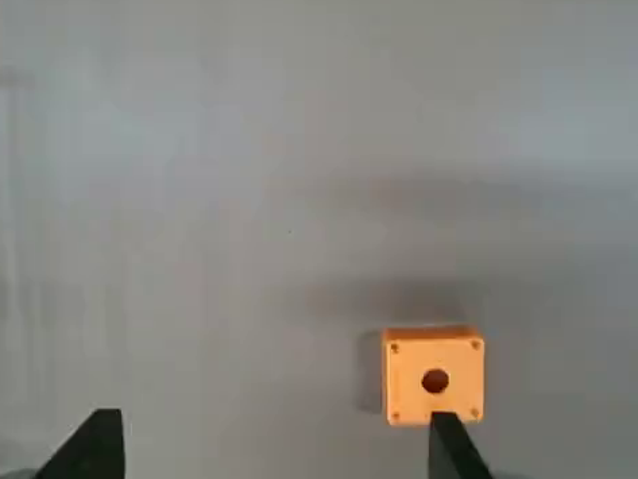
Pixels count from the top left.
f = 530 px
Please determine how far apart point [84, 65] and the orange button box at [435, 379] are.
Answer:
About 369 mm
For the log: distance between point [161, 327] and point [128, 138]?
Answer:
About 156 mm
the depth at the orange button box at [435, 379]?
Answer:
About 418 mm
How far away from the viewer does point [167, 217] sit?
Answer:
About 419 mm
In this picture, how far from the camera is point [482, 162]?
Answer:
About 422 mm
